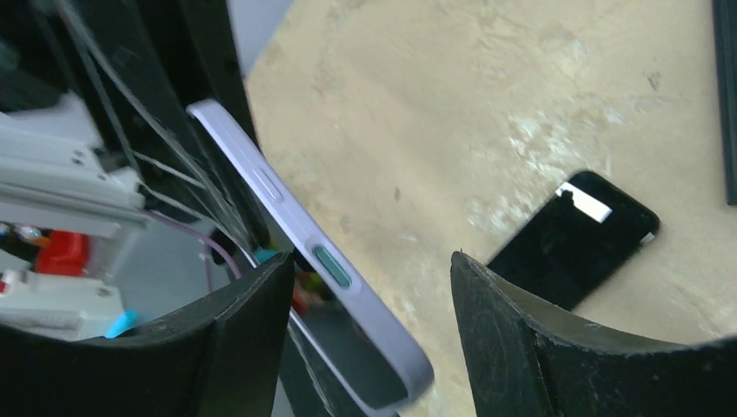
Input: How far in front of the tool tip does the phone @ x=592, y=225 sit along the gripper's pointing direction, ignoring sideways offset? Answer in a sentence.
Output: To be level with the phone @ x=592, y=225, the gripper must still advance 9.9 centimeters.
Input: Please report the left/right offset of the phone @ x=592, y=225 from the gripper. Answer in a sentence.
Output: The TCP must translate sideways to align with the phone @ x=592, y=225, by 16.1 centimeters to the right.
